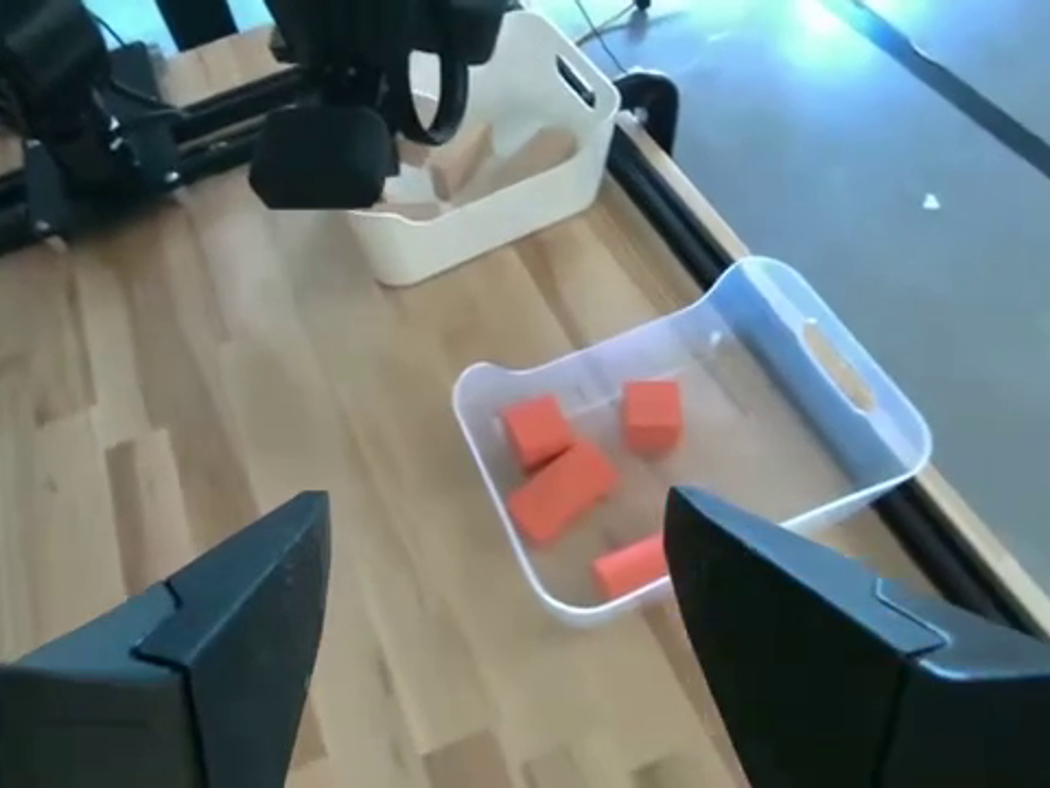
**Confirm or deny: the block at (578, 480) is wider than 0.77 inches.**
yes

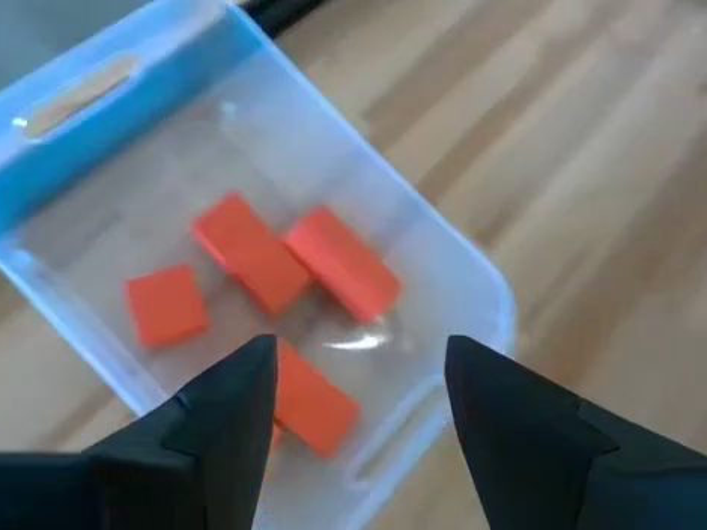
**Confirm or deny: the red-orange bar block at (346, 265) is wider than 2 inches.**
no

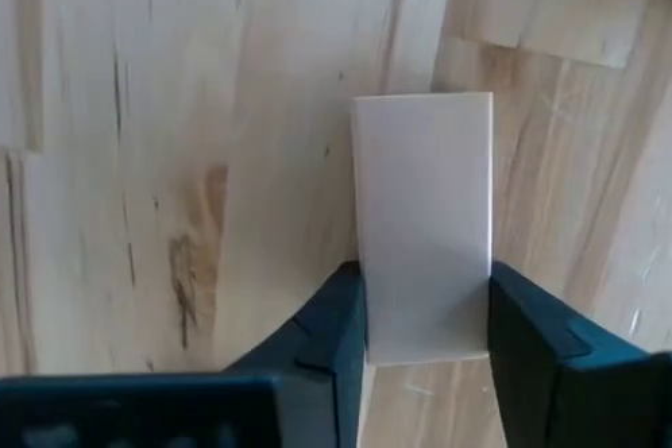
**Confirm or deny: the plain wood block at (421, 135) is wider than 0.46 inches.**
yes

